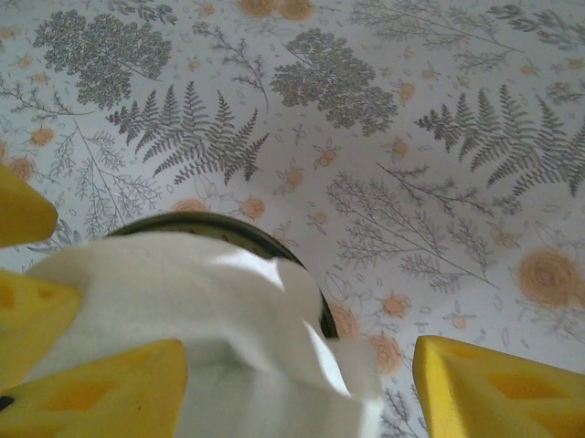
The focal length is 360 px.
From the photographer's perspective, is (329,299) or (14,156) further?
(14,156)

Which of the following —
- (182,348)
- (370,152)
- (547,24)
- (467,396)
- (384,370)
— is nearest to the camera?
(467,396)

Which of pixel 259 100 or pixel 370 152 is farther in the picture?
pixel 259 100

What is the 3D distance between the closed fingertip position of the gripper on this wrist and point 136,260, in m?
0.05

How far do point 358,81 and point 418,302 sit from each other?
0.20 m

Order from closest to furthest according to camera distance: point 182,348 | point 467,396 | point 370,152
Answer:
point 467,396 → point 182,348 → point 370,152

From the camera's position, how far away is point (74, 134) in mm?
337

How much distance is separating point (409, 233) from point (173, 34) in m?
0.30

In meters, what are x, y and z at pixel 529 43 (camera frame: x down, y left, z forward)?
(-0.163, -0.218, 0.328)

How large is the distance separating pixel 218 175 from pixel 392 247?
6.32 inches

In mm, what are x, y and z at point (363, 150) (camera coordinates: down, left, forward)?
(-60, -59, 312)

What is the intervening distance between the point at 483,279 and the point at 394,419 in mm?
124

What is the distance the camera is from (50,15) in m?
0.38

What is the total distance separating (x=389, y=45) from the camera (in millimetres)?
338

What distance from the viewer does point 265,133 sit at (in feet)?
1.06

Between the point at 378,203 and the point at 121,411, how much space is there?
262mm

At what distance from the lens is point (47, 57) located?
36.5 cm

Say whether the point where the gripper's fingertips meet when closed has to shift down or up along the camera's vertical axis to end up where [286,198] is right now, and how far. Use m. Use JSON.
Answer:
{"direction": "up", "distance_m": 0.053}

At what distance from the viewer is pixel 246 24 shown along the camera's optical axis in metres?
0.36

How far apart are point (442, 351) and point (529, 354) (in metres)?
0.24

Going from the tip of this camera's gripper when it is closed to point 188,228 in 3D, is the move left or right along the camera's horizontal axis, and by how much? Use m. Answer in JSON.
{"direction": "left", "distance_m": 0.038}

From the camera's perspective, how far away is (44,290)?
98mm

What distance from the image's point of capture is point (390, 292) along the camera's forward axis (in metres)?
0.28

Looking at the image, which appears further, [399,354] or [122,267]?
[399,354]

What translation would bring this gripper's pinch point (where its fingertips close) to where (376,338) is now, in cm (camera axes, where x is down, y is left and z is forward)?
(5.6, -6.0, 17.6)

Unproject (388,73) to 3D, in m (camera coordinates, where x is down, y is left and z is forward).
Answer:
(-0.135, -0.087, 0.330)

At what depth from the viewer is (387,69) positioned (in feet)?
1.09
